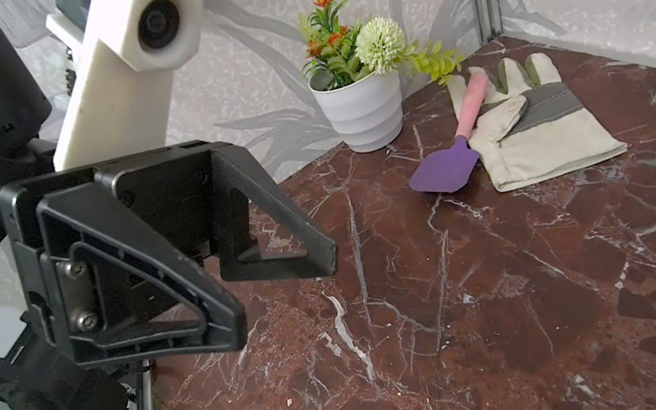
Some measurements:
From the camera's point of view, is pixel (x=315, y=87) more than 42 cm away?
yes
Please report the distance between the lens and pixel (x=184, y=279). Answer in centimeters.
13.3 cm
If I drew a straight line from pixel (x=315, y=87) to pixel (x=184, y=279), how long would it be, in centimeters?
52.9 cm
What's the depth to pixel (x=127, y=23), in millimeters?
144 mm
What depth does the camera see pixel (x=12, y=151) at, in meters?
0.196 m
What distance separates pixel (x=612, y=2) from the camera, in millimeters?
581 mm
